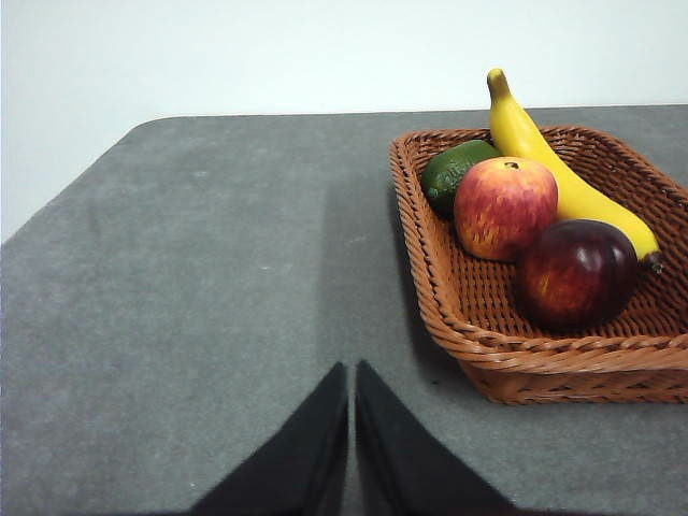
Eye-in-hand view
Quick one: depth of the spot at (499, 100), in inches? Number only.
16

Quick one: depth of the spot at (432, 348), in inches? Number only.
12

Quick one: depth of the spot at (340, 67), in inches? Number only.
26

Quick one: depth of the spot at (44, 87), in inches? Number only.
26

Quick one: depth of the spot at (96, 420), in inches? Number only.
10

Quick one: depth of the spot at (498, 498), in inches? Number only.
3

